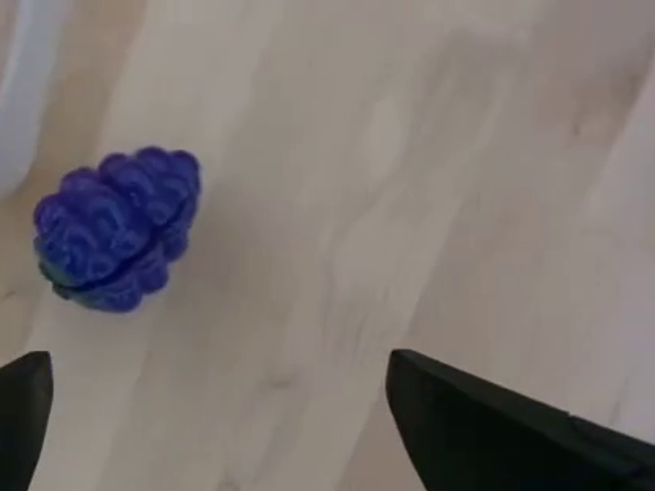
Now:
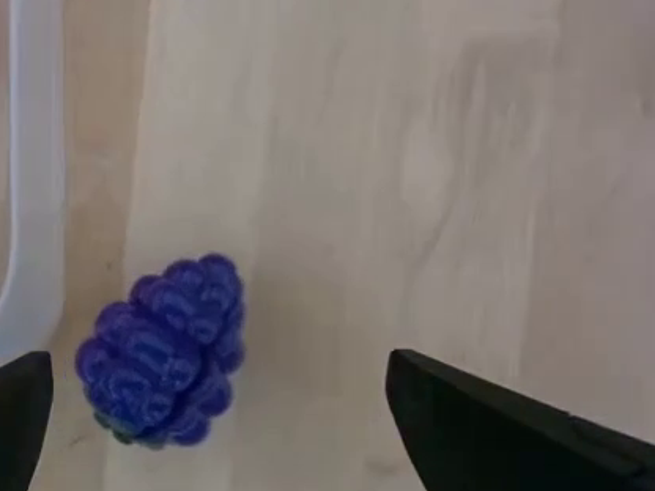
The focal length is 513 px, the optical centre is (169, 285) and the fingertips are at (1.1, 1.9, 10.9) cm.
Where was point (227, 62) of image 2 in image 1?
out of view
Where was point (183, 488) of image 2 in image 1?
[102, 356]
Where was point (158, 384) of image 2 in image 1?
[107, 247]
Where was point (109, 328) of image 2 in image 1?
[73, 189]
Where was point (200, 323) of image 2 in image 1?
[157, 205]
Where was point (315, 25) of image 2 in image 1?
out of view
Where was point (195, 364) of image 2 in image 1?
[143, 239]
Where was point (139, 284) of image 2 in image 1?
[110, 157]
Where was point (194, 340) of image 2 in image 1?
[148, 219]
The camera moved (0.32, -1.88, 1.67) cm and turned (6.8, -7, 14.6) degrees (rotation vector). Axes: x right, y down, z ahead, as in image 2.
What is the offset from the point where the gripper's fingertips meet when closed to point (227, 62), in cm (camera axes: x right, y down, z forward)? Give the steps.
Same point in image 1: out of view, so can't triangulate
Estimated depth ≈ 18.6 cm
Right of the camera = (x - centre x) * depth / focal length = (227 - 169) * 18.6 / 513 = 2.1 cm
Down from the camera = (y - centre y) * depth / focal length = (62 - 285) * 18.6 / 513 = -8.1 cm
From the fingertips = (right, down, depth) - fingertips = (2.1, -8.1, 18.6) - (1.1, 1.9, 10.9) = (1.0, -10.0, 7.7) cm
Between the fingers? no
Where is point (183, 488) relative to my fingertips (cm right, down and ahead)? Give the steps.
Same point in image 1: (102, 356)
Lens distortion: small
Corrected for the turn = (102, 356) rotated by (-6.8, 7, -14.6) degrees = (192, 425)
Disparity in y = 425 - 488 = -63 px
Pixels from centre = 425 - 285 = 140 px
Depth = (focal length * move down - pixels from centre * move ahead) / disparity = (513 * (-1.88) - 140 * 1.67) / (-63) = (-964.44 - 233.8) / (-63) = -1198.24 / (-63) = 19.0 cm
Right of the camera = (x - centre x) * depth / focal length = (183 - 169) * 19.0 / 513 = 0.5 cm
Down from the camera = (y - centre y) * depth / focal length = (488 - 285) * 19.0 / 513 = 7.5 cm
From the fingertips = (right, down, depth) - fingertips = (0.5, 7.5, 19.0) - (1.1, 1.9, 10.9) = (-0.6, 5.6, 8.1) cm
Between the fingers? no
